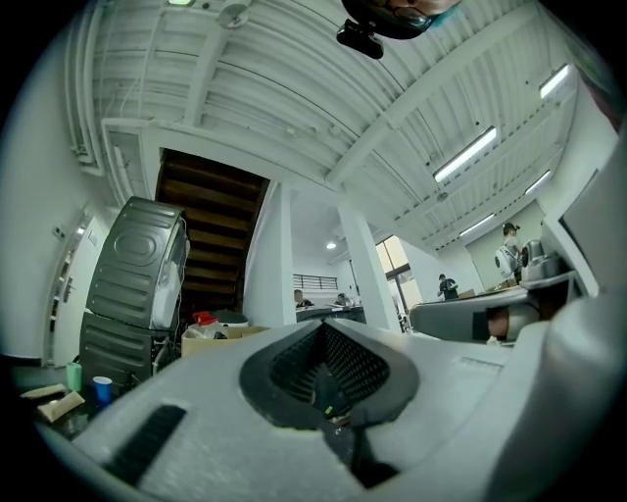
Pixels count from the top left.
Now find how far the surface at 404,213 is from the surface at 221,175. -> The actual distance between the surface at 221,175 and the surface at 404,213 is close to 3.12 m.
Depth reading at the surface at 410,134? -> The camera is separated from the surface at 410,134 by 1.36 m.
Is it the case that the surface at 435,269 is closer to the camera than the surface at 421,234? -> No
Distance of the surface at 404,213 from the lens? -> Along the camera's viewing axis, the surface at 404,213 is 2.72 m out.
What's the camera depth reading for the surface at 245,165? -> Seen from the camera, the surface at 245,165 lies at a depth of 1.28 m.
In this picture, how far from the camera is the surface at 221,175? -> By my estimate, the surface at 221,175 is 1.38 m from the camera.
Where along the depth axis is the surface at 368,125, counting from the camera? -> The estimated depth of the surface at 368,125 from the camera is 1.29 m.
